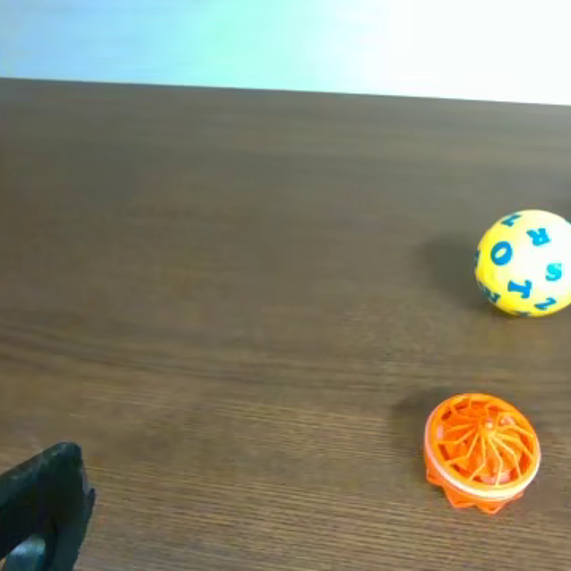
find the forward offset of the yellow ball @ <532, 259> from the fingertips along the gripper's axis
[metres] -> ~0.193 m
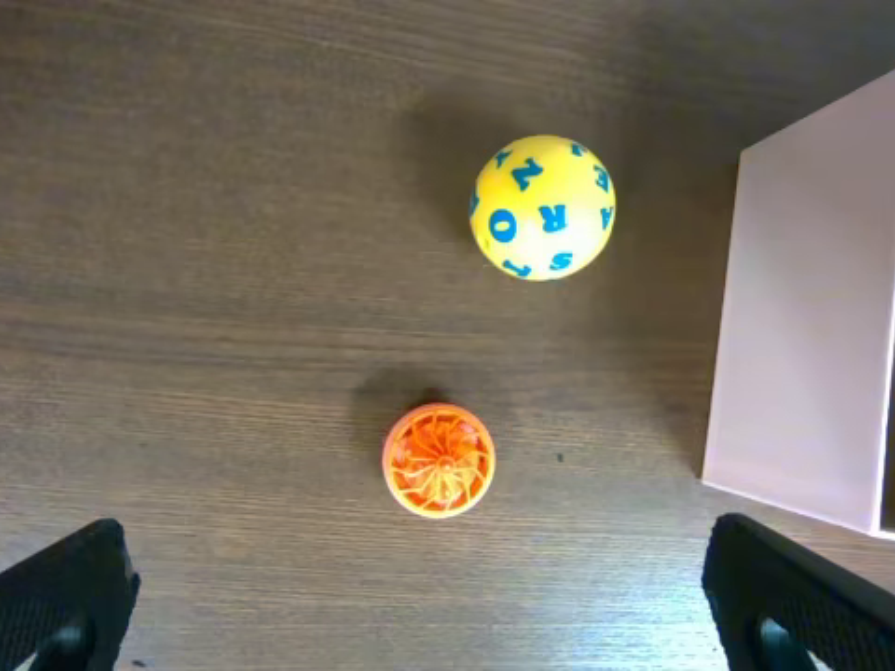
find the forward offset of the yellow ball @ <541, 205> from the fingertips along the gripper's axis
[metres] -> ~0.180 m
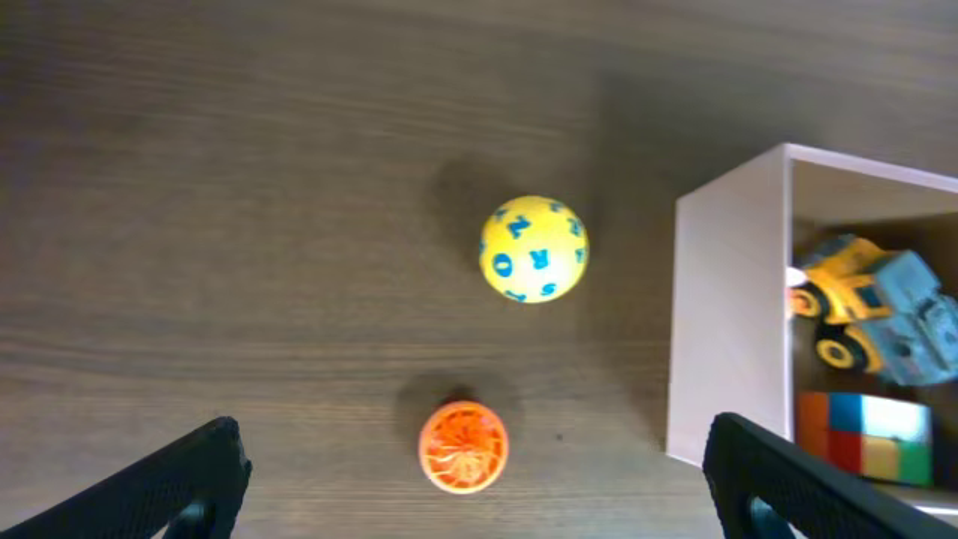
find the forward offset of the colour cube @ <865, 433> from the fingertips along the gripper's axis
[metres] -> ~0.158 m
